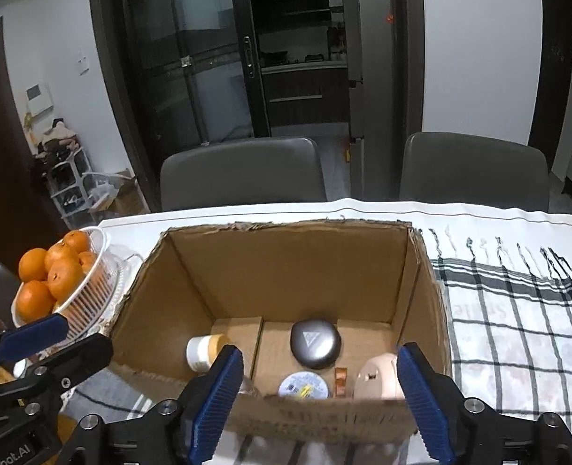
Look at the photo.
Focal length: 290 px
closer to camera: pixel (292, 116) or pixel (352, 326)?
Pixel (352, 326), it seems.

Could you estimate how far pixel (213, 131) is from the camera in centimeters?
I'd estimate 147.5cm.

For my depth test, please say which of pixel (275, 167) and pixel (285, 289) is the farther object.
Pixel (275, 167).

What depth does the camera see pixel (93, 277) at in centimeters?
I'd say 38.6cm.

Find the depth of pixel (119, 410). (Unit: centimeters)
The depth is 26.6cm.

